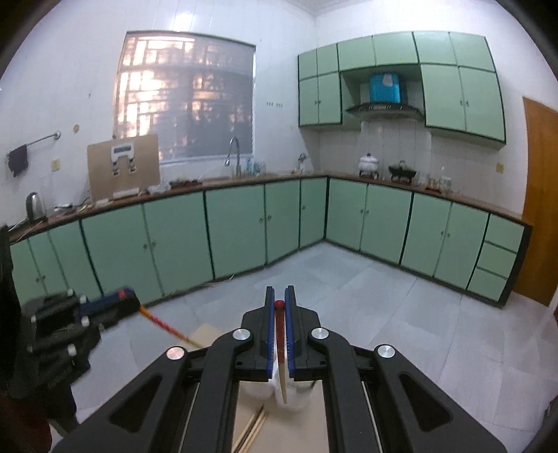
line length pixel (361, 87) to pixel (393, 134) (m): 0.731
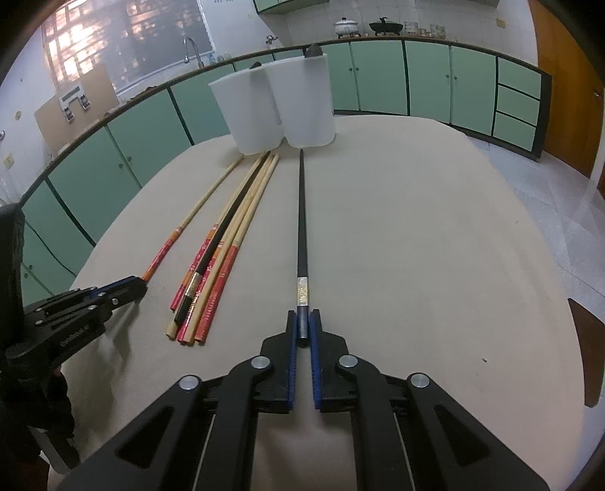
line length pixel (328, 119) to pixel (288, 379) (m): 0.285
